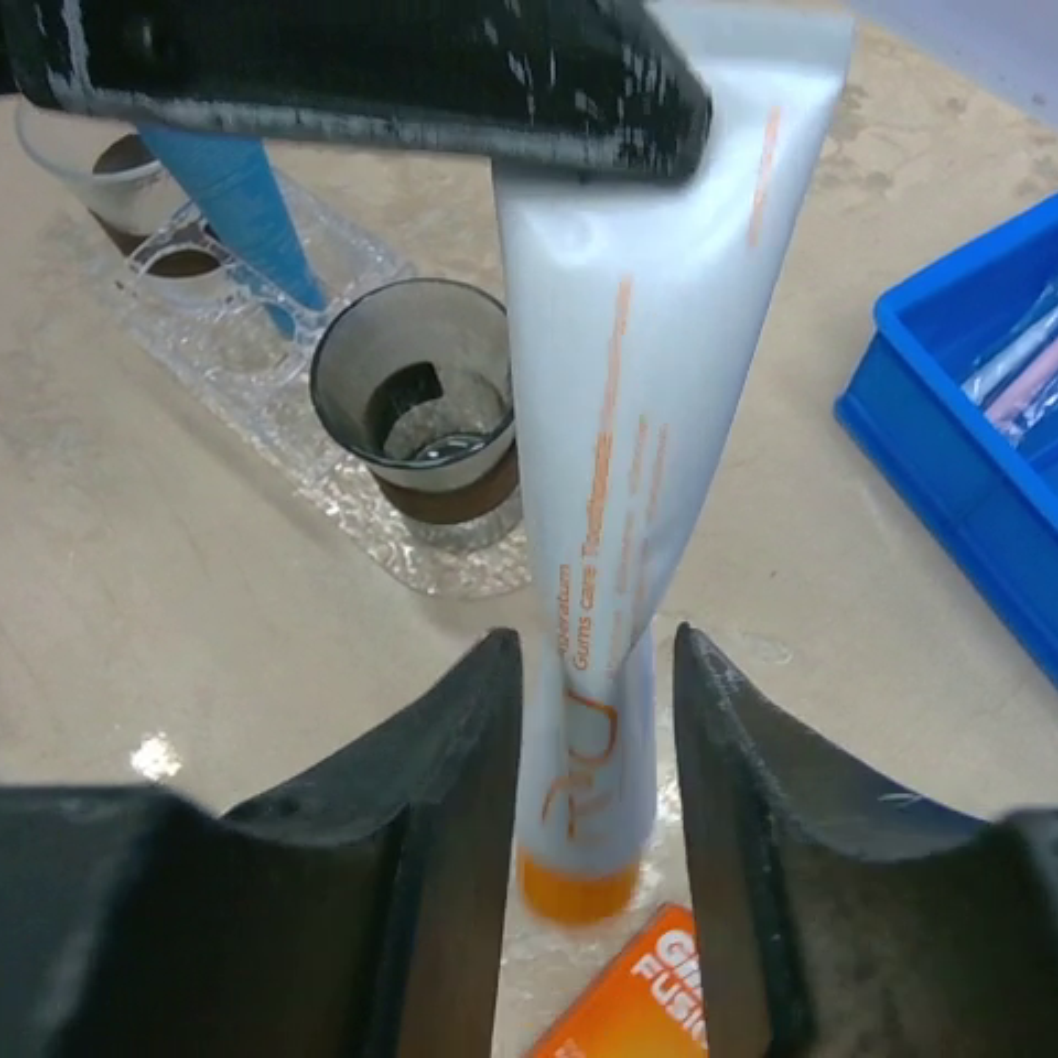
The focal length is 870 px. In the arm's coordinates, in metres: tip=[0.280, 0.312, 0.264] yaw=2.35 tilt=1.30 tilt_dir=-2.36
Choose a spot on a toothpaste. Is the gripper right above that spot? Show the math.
Toothpaste: at (598, 508)
Where the gripper would land: (595, 662)
Error right in the image ≈ 0.000 m
Error up in the image ≈ 0.020 m
Image right, in the arm's axes = (cos(yaw), sin(yaw)) = (cos(2.35), sin(2.35)) = (-0.703, 0.711)
Image up, in the arm's axes = (-sin(yaw), cos(yaw)) = (-0.711, -0.703)
Move = error right × image right + error up × image up = 0.000 × (-0.703, 0.711) + 0.020 × (-0.711, -0.703) = (-0.014, -0.014) m
New position = tip + move = (0.280, 0.312) + (-0.014, -0.014) = (0.266, 0.298) m
Distance to move = √((-0.014)² + (-0.014)²) = 0.01980 m
Lined up (within 0.02 m)? 0.01980 < 0.02, so yes
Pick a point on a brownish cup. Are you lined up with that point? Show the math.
Brownish cup: at (417, 408)
Where the gripper would land: (595, 662)
Error right in the image ≈ -0.083 m
Error up in the image ≈ 0.172 m
Image right, in the arm's axes = (cos(yaw), sin(yaw)) = (cos(2.35), sin(2.35)) = (-0.703, 0.711)
Image up, in the arm's axes = (-sin(yaw), cos(yaw)) = (-0.711, -0.703)
Move = error right × image right + error up × image up = -0.083 × (-0.703, 0.711) + 0.172 × (-0.711, -0.703) = (-0.064, -0.180) m
New position = tip + move = (0.280, 0.312) + (-0.064, -0.180) = (0.216, 0.132) m
Distance to move = √((-0.064)² + (-0.180)²) = 0.191 m
Lined up (within 0.02 m)? 0.191 ≥ 0.02, so no
